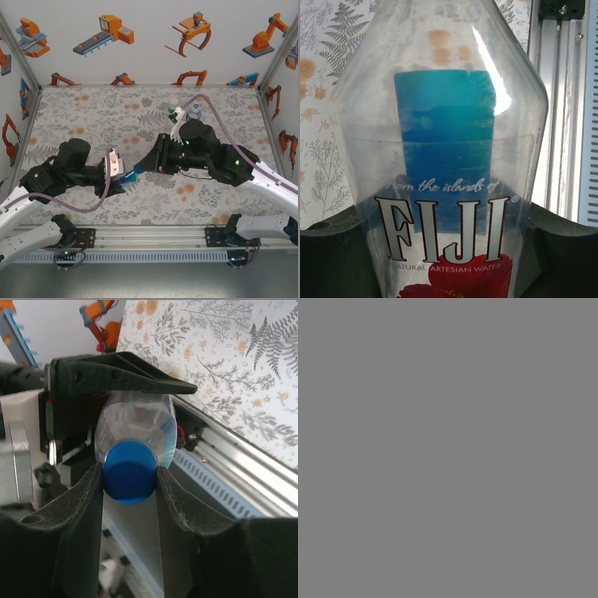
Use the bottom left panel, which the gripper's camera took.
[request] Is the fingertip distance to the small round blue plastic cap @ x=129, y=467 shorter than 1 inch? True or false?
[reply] true
